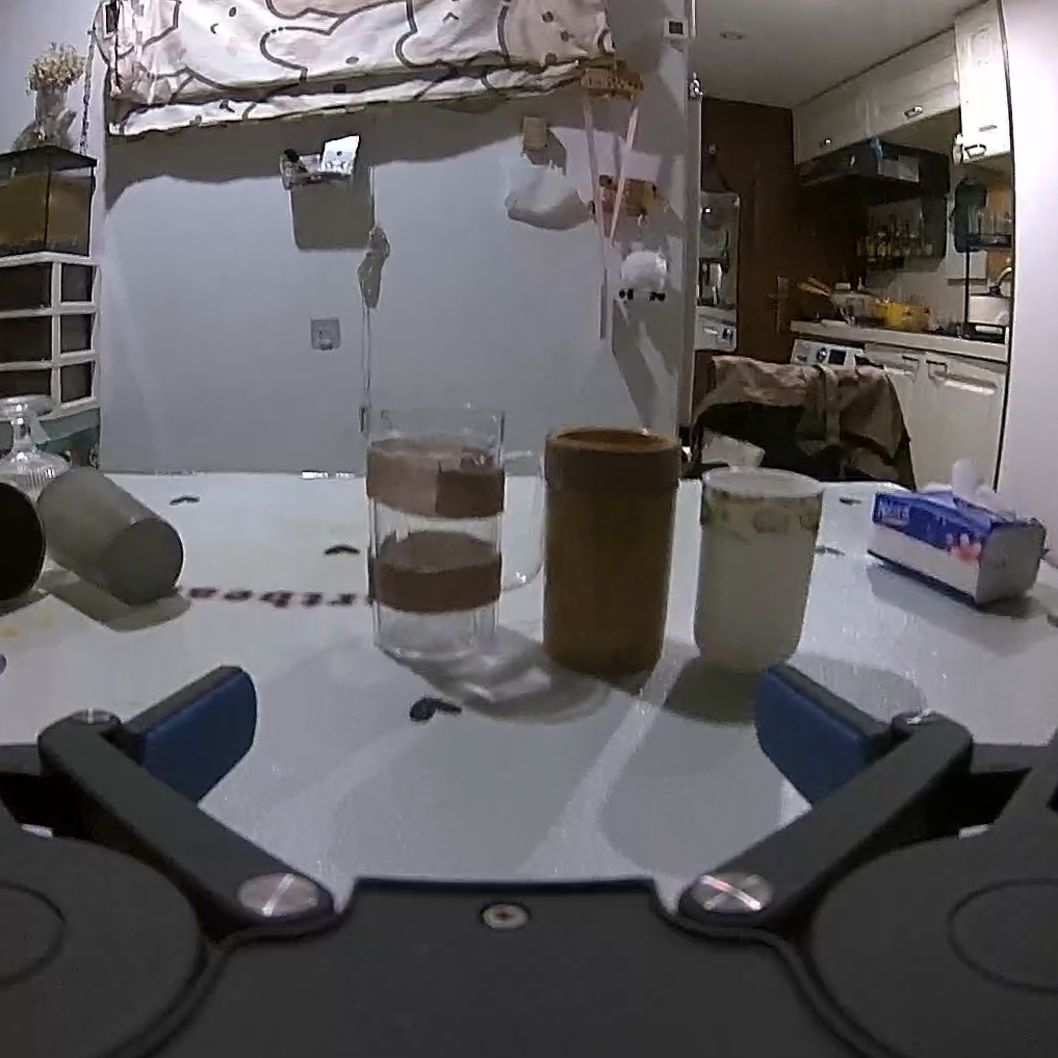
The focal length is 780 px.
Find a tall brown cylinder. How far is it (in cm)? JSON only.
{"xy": [613, 484], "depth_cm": 37.3}
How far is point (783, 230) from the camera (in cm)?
333.3
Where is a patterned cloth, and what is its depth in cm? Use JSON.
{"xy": [226, 28], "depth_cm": 117.4}
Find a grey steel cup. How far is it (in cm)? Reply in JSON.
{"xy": [105, 536], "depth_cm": 42.3}
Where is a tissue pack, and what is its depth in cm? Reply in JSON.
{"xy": [983, 555], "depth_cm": 44.7}
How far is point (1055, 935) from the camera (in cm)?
4.2
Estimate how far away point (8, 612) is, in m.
0.412
